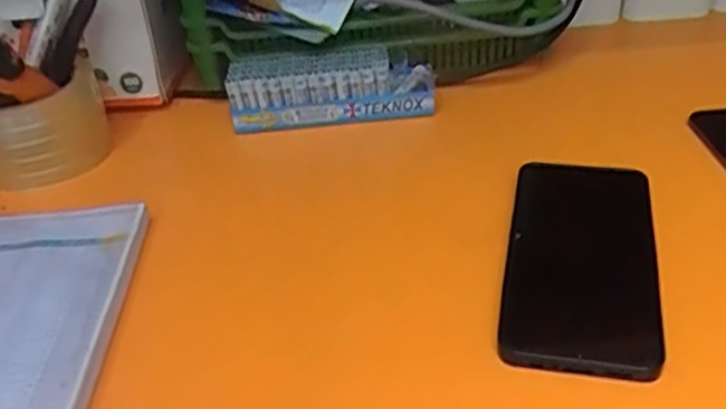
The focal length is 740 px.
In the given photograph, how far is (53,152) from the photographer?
0.529 m

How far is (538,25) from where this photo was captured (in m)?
0.574

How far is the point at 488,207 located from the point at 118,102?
0.980 feet

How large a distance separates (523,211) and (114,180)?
11.77 inches

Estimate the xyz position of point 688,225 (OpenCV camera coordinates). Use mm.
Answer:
(181, 11, 412)

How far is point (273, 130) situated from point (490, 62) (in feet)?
0.595

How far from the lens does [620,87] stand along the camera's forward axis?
60.8 centimetres

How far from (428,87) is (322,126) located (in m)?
0.086

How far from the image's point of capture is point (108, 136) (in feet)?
1.855

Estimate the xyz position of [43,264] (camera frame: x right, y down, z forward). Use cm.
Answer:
(-18.6, 3.5, 43.2)

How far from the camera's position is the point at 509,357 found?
14.22 inches

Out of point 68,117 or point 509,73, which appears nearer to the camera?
point 68,117

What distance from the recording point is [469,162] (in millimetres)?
552

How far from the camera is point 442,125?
558mm

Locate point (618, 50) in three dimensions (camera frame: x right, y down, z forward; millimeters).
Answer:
(212, -127, 615)

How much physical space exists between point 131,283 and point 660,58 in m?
0.469

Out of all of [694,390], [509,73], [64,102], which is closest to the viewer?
[694,390]

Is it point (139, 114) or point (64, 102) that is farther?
point (139, 114)

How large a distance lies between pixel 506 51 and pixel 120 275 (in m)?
0.345

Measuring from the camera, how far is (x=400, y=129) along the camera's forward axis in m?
0.545

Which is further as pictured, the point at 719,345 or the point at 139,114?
the point at 139,114

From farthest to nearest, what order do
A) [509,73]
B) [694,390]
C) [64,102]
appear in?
[509,73] → [64,102] → [694,390]

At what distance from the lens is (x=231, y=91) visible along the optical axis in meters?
0.537
